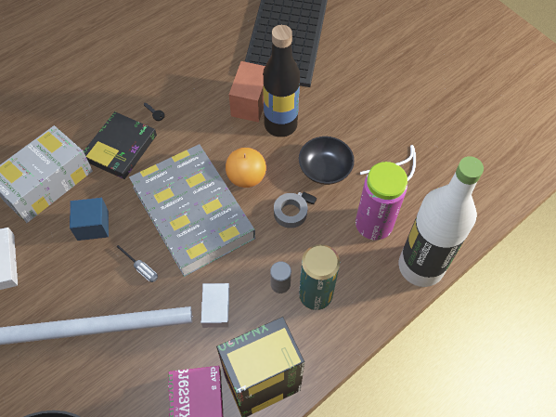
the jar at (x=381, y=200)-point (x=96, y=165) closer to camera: the jar at (x=381, y=200)
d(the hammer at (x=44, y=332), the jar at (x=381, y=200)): 52.3 cm
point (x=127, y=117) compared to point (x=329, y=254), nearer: point (x=329, y=254)
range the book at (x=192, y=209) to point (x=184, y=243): 6.1 cm
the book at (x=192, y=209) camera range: 103.9 cm
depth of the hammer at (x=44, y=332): 95.5 cm
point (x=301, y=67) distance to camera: 120.0 cm
